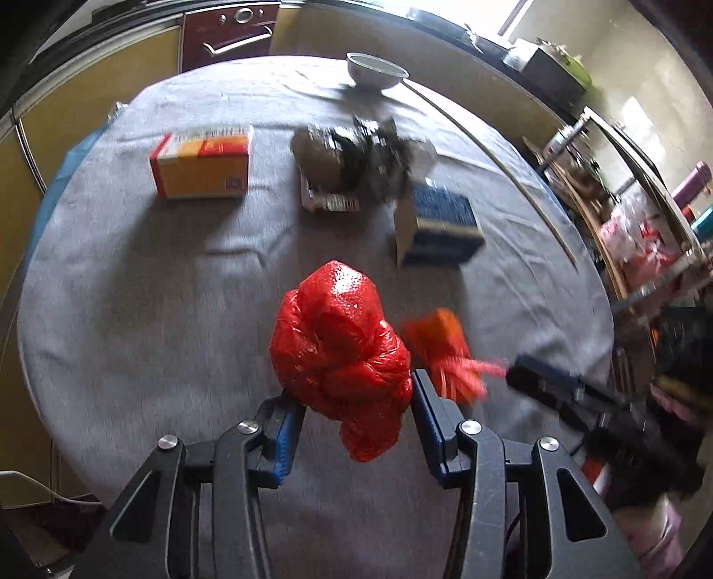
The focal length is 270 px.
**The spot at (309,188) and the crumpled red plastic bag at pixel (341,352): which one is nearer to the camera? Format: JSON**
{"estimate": "crumpled red plastic bag at pixel (341,352)"}

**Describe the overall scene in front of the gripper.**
A gripper with two dark jaws is over a round table covered with a wrinkled grey cloth, in what looks like a kitchen. Various small items are spread over the table, including boxes, bundled bags and a bowl. Cabinets line the back, and a cluttered shelf stands to the right.

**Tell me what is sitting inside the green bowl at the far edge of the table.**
The bowl is whitish, not green.

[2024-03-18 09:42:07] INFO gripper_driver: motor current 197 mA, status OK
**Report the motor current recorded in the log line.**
The recorded motor current is 197 mA.

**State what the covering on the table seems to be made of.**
It seems to be made of woven fabric.

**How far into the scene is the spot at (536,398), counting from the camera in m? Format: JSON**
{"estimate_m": 0.127}

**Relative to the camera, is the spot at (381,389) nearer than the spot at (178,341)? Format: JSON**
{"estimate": true}

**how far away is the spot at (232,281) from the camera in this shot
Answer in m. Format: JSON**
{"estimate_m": 0.173}

